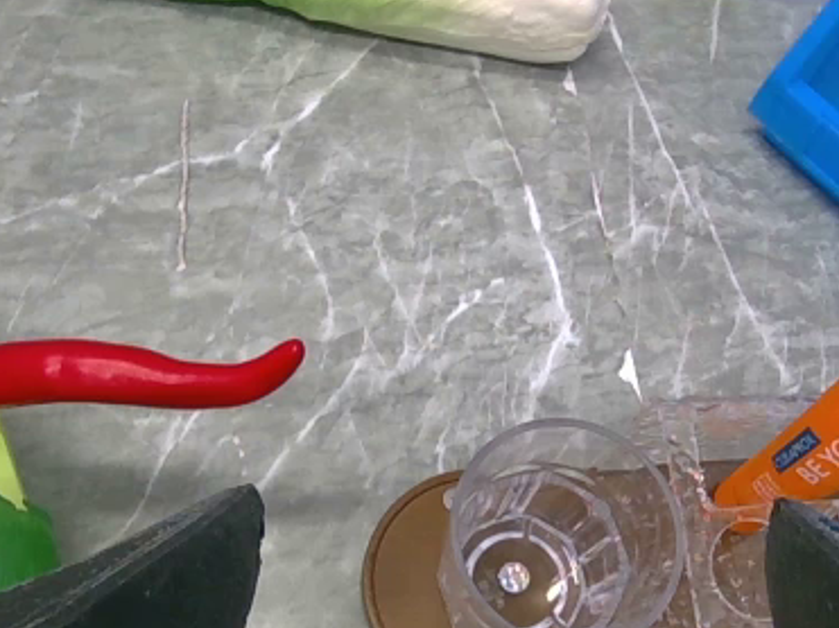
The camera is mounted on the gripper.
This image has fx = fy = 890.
### Does the tray seen at column 417, row 597 appear on the right-hand side relative to the gripper? Format: JSON
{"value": false}

### find the forward offset of the tray seen at column 417, row 597 from the fingertips along the tool axis
I need it in millimetres. Format: JSON
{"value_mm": 94}

